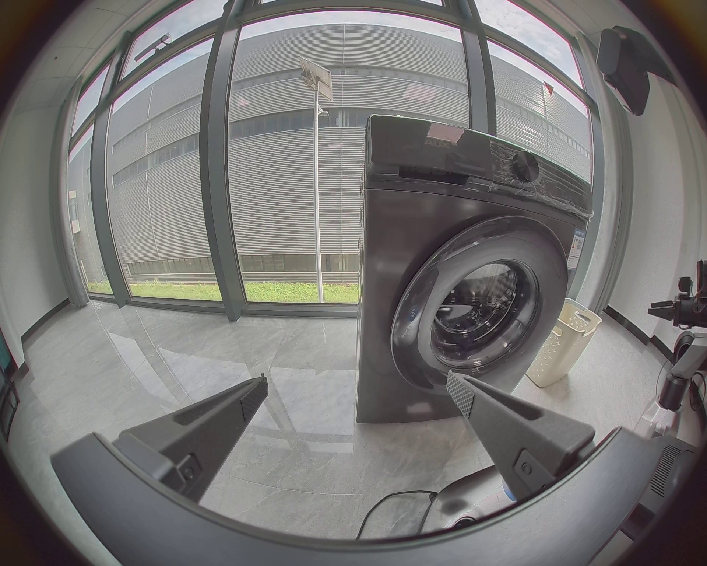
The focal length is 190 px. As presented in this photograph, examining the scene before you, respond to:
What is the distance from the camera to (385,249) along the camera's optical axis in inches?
12.66

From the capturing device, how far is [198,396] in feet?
1.942

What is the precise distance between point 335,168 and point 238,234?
0.690 metres

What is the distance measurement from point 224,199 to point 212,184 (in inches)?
5.01

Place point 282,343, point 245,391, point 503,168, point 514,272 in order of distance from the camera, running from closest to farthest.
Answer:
point 245,391
point 503,168
point 514,272
point 282,343

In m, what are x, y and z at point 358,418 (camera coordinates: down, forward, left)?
(0.449, 0.550, -0.020)

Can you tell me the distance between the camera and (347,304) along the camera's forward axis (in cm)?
124.4

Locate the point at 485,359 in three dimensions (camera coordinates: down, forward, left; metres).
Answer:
(0.214, 0.446, -0.370)

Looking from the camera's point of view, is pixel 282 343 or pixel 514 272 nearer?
pixel 514 272

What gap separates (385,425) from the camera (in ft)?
1.867

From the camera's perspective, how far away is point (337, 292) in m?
1.208

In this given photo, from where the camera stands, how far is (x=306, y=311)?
1.184 metres

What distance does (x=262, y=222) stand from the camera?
3.337 ft

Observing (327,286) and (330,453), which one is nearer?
(330,453)

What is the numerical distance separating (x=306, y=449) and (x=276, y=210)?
3.629 feet

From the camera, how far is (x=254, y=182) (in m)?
0.921

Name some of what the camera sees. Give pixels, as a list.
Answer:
- machine [472, 280]

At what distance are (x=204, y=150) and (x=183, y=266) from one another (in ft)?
2.776
